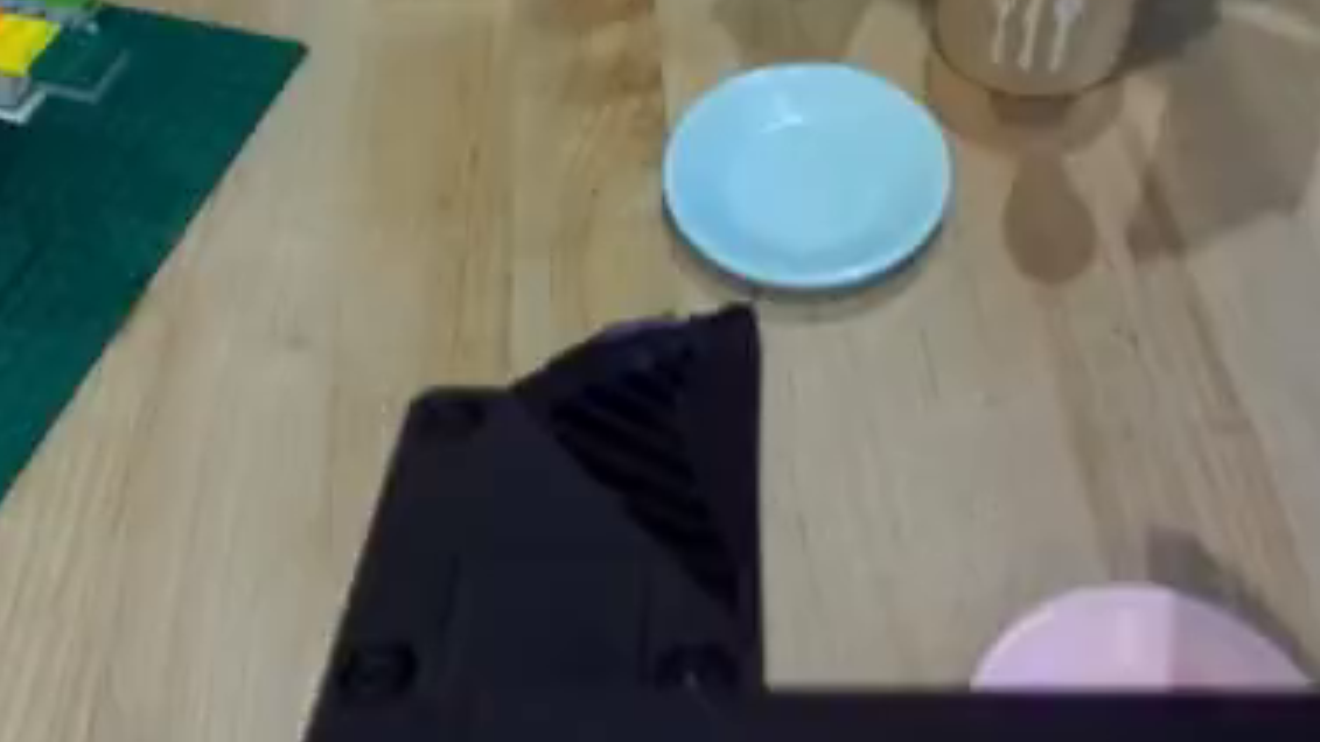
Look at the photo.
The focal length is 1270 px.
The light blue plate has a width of 3 in.
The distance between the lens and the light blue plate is 14 in.
